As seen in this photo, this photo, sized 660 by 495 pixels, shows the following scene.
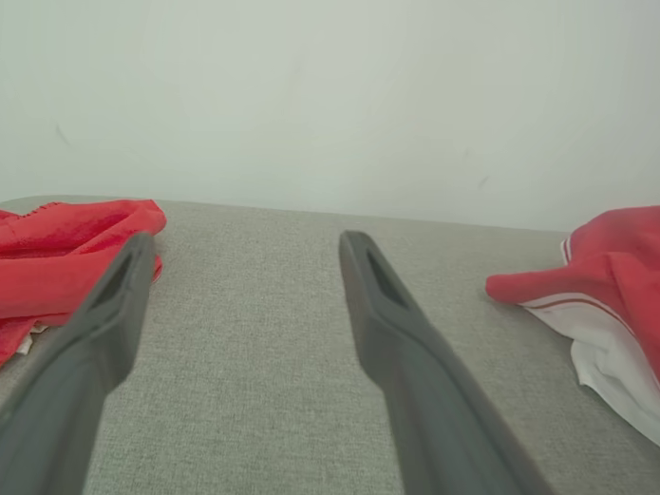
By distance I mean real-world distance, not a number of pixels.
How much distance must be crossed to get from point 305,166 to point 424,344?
1.882ft

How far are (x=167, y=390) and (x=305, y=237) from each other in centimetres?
21.1

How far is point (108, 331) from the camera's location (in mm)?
76

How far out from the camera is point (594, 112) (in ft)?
2.139

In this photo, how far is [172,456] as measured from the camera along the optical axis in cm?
22.1

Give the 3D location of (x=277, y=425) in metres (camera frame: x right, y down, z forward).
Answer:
(-0.028, 0.094, 0.246)

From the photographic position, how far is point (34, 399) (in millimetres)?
61

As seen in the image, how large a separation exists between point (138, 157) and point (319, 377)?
46.7 centimetres

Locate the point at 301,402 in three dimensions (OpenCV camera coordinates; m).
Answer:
(-0.016, 0.086, 0.261)

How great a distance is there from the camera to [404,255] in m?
0.427

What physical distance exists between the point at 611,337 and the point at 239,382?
22.1 cm

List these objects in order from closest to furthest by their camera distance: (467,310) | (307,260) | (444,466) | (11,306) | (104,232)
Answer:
(444,466) < (11,306) < (104,232) < (467,310) < (307,260)

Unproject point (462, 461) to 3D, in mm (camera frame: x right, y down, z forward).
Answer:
(18, 29, 68)

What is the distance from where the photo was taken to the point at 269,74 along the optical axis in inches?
22.93

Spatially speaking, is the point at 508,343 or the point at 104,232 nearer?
the point at 104,232

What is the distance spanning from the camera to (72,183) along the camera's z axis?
0.613 metres

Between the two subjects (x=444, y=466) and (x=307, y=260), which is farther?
(x=307, y=260)

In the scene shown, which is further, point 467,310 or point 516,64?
point 516,64

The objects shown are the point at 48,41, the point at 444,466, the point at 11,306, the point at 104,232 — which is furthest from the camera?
the point at 48,41

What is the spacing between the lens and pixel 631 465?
0.871 ft

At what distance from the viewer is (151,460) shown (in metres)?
0.218

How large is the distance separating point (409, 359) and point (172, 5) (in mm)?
587

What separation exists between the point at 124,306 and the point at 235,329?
0.226 meters
